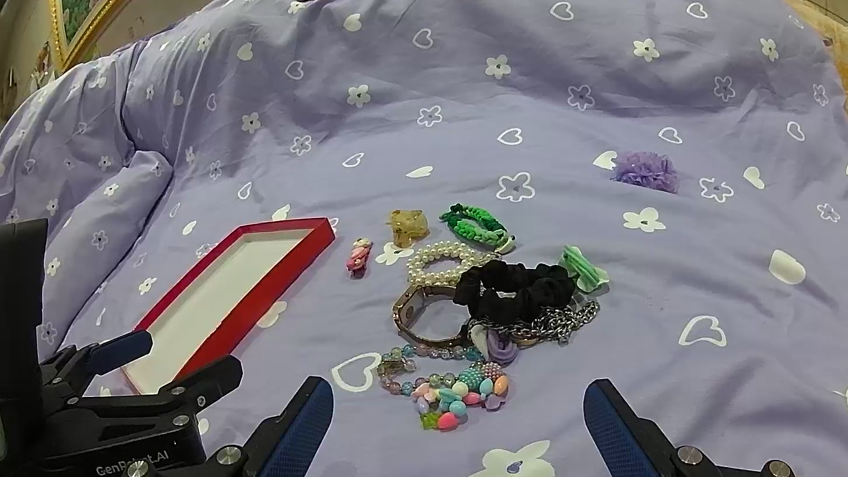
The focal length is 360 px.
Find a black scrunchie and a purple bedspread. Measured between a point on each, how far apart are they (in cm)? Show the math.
Black scrunchie: at (543, 286), depth ≈ 24.5 cm
Purple bedspread: at (754, 324), depth ≈ 19.8 cm
Difference across the image ≈ 16.4 cm
Depth difference = 24.5 - 19.8 = 4.7 cm
Distance = √(difference across the image² + depth difference²) = √(16.4² + 4.7²) = 17.1 cm
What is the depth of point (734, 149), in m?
0.392
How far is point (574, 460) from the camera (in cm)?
15.4
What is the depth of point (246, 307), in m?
0.307
